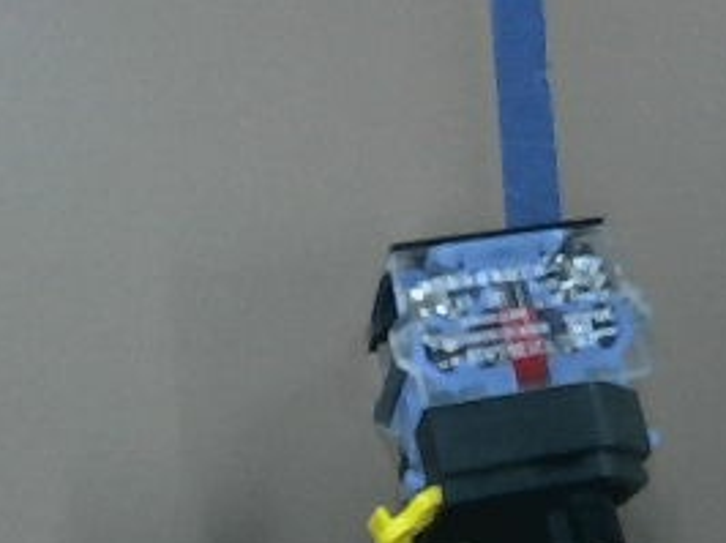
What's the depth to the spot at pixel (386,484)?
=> About 193 millimeters
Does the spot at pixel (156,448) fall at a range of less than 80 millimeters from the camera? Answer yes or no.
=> No
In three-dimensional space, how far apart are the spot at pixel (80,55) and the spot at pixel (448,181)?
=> About 65 millimeters
